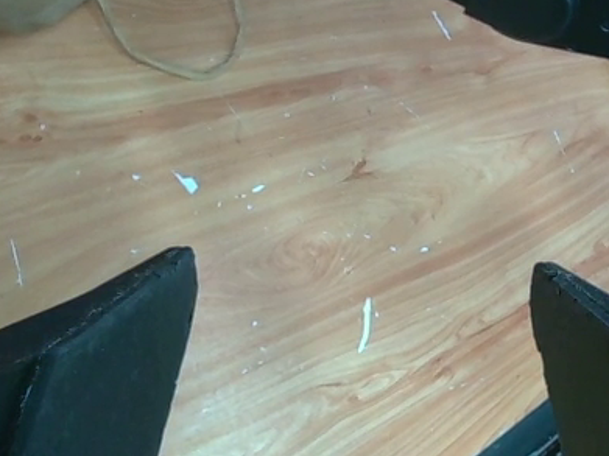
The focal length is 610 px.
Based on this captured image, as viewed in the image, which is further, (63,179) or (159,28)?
(159,28)

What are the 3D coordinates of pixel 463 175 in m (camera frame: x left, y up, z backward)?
(-0.120, 0.040, -0.448)

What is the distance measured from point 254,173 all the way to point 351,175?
0.069 metres

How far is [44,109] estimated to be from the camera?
31.9cm

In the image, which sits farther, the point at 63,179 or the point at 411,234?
the point at 411,234

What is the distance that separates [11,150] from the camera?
1.012 feet

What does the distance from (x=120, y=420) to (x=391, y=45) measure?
1.256ft

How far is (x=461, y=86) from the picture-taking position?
0.467 m

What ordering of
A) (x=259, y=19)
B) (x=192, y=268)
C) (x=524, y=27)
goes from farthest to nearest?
1. (x=259, y=19)
2. (x=524, y=27)
3. (x=192, y=268)

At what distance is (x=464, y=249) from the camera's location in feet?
1.420

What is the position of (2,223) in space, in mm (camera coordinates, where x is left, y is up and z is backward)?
(142, 3, -301)

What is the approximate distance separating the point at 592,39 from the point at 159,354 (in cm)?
19.9

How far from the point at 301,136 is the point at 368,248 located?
0.084 m

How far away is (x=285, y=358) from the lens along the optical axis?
1.157 ft

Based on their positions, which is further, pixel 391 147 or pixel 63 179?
pixel 391 147

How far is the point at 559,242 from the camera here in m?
0.483

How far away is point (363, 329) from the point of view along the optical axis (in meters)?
0.380

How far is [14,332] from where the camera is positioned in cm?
9.8

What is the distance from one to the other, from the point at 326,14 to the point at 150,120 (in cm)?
15.3

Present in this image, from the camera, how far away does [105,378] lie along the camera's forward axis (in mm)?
104

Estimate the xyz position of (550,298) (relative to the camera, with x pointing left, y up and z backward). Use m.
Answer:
(-0.053, -0.015, -0.127)

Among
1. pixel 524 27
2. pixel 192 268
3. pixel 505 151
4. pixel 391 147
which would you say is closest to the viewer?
pixel 192 268
